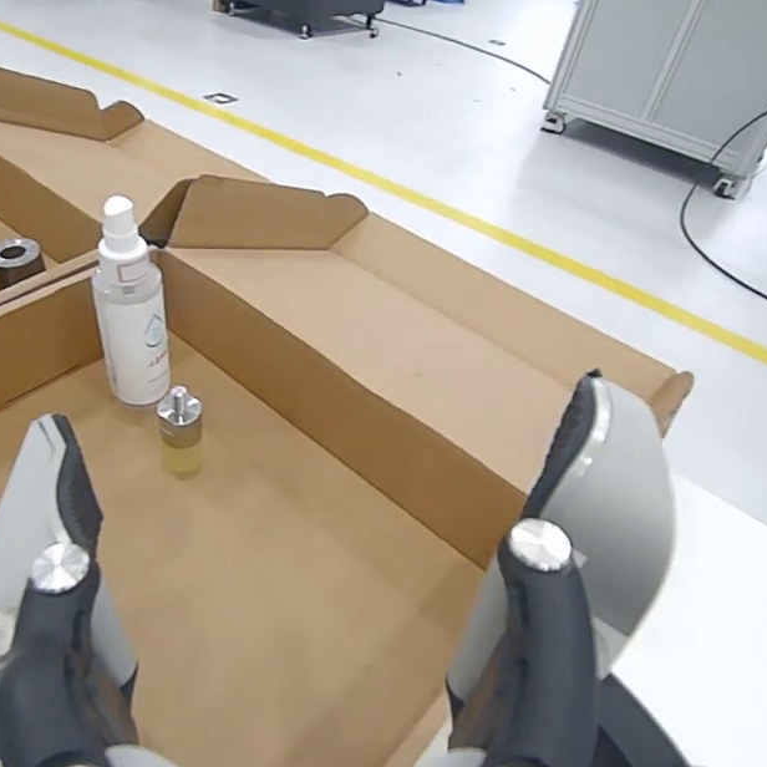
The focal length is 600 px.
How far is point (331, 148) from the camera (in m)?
2.25
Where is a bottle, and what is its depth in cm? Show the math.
Location: (130, 311)
Edge pixels: (95, 304), (161, 297)
Size in pixels = √((161 − 95)² + (304 − 297)²) = 66 px
True size ≈ 3.9 cm
Depth = focal length × true size / size in pixels = 600 × 3.9 / 66 = 35.5 cm
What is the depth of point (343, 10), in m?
3.52
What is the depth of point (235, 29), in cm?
336.6
